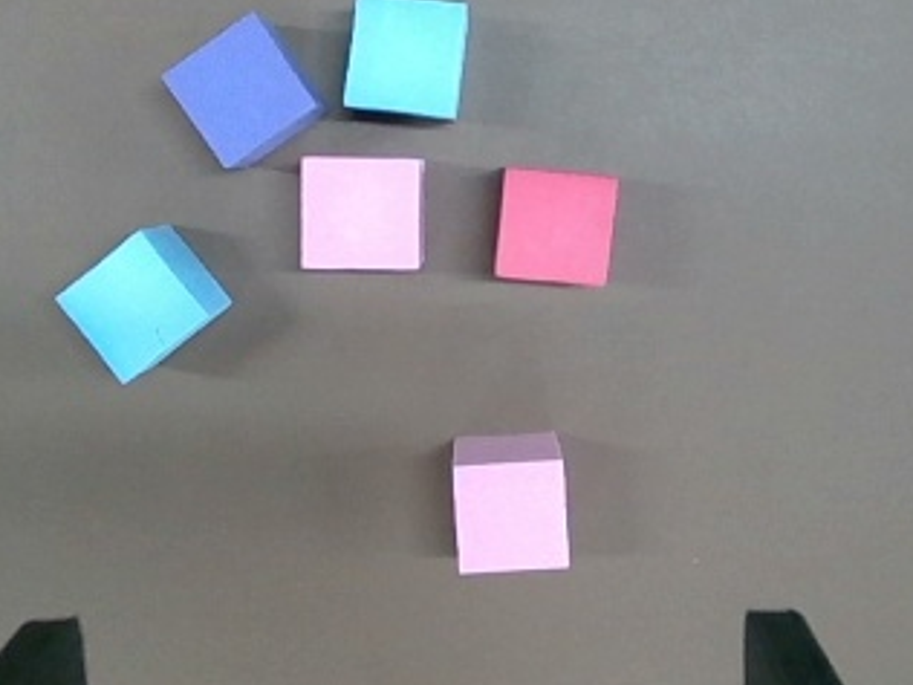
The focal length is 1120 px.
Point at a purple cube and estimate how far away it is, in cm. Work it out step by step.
Location: (241, 91)
Edge pixels: (208, 41), (279, 143)
Apparent size = sqrt((279 - 208)**2 + (143 - 41)**2) = 124 px
True size ~ 6.6 cm
Distance from the camera = focal length * true size / apparent size = 1120 * 6.6 / 124 = 59.6 cm
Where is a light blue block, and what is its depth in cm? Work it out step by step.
Location: (408, 36)
Edge pixels: (352, 49), (464, 62)
Apparent size = sqrt((464 - 352)**2 + (62 - 49)**2) = 113 px
True size ~ 6.0 cm
Distance from the camera = focal length * true size / apparent size = 1120 * 6.0 / 113 = 59.5 cm
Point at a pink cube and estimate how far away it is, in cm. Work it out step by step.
Location: (504, 475)
Edge pixels: (506, 437), (514, 570)
Apparent size = sqrt((514 - 506)**2 + (570 - 437)**2) = 133 px
True size ~ 7.2 cm
Distance from the camera = focal length * true size / apparent size = 1120 * 7.2 / 133 = 60.6 cm
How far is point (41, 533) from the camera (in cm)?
66.8
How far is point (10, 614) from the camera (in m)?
0.670
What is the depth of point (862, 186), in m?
0.653
